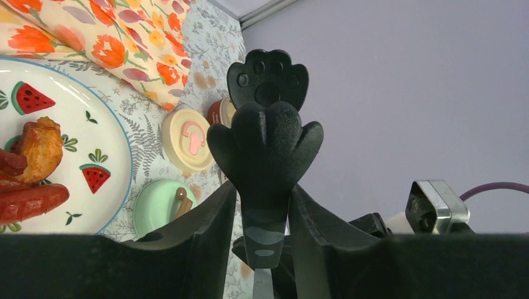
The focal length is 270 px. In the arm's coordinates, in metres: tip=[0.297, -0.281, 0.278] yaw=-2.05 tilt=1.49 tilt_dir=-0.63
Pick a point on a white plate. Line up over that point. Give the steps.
White plate: pixel (96, 146)
Spot straight below the gripper: (35, 237)
Gap right in the picture ≈ 0.021 m
Gap up in the picture ≈ 0.117 m
Picture right, in the arm's axes = (cos(yaw), sin(yaw)) = (cos(-2.05), sin(-2.05)) = (-0.461, -0.887)
Picture up, in the arm's axes = (-sin(yaw), cos(yaw)) = (0.887, -0.461)
Move = gap right × picture right + gap up × picture up = 0.021 × (-0.461, -0.887) + 0.117 × (0.887, -0.461) = (0.094, -0.073) m
Goal = tip + move = (0.297, -0.281) + (0.094, -0.073) = (0.391, -0.354) m
Length of the move = √(0.094² + (-0.073)²) = 0.119 m
Lined up already (within 0.02 m)? 0.119 ≥ 0.02, so no
